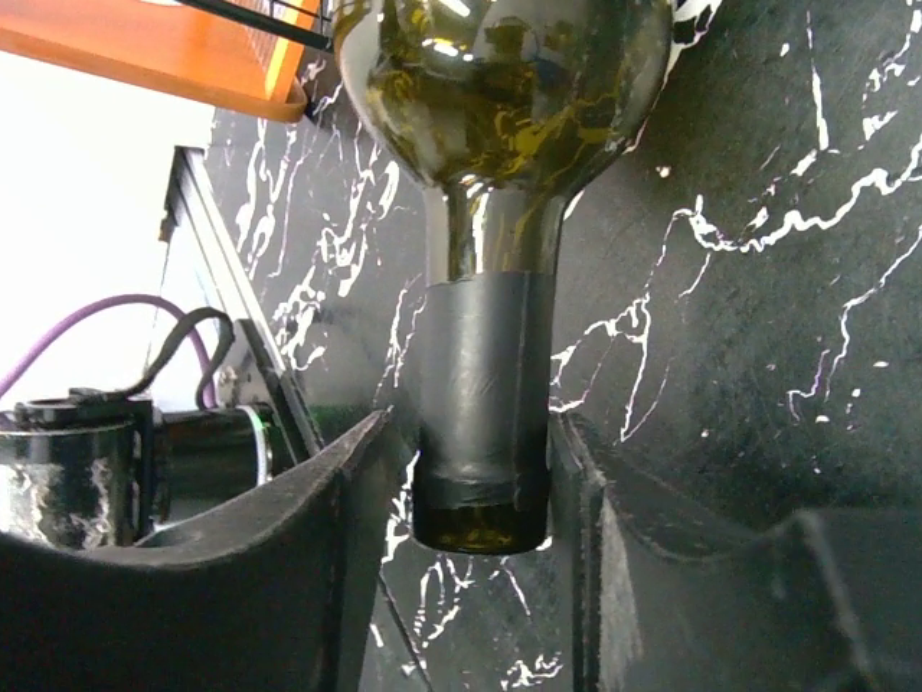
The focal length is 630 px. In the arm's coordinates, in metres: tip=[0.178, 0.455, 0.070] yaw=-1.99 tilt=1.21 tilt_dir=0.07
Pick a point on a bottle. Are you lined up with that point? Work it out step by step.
Bottle: pixel (502, 87)
Going straight down, the gripper lands at: (612, 423)
Error right in the image: about 0.036 m (measured in the arm's xy plane; from this camera angle, the point appears left of the landing spot)
Error up in the image: about 0.064 m
Image right, in the arm's axes = (cos(yaw), sin(yaw)) = (cos(-1.99), sin(-1.99)) = (-0.407, -0.913)
Image up, in the arm's axes = (-sin(yaw), cos(yaw)) = (0.913, -0.407)
Move = error right * image right + error up * image up = 0.036 * (-0.407, -0.913) + 0.064 * (0.913, -0.407) = (0.044, -0.059) m
Target = tip + move = (0.178, 0.455) + (0.044, -0.059) = (0.222, 0.396) m
Length of the move = sqrt(0.044^2 + (-0.059)^2) = 0.074 m
Lined up (within 0.02 m)? 0.074 >= 0.02, so no
